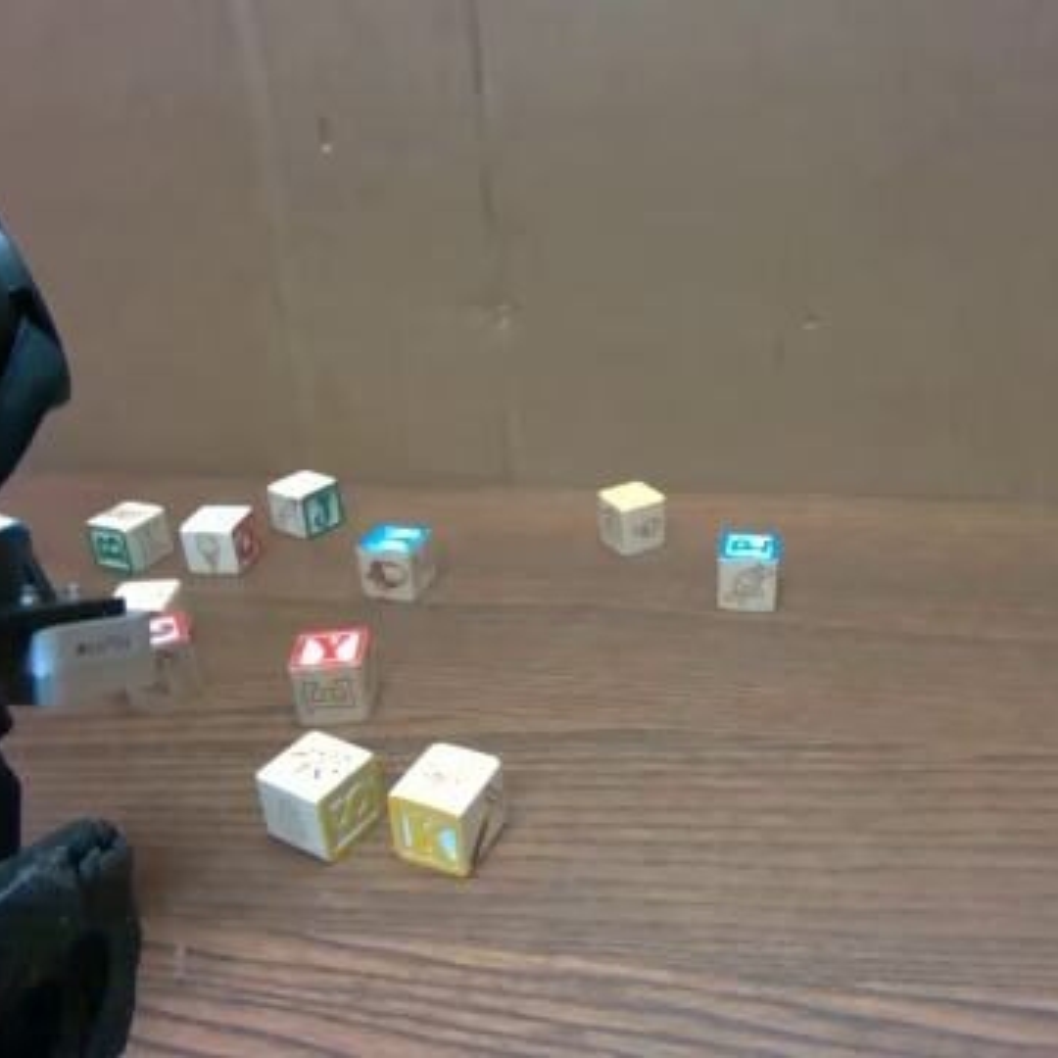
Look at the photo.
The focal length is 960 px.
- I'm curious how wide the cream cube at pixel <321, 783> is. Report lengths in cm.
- 4cm or so.
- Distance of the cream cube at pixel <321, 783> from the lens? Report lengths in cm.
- It's 34cm away.
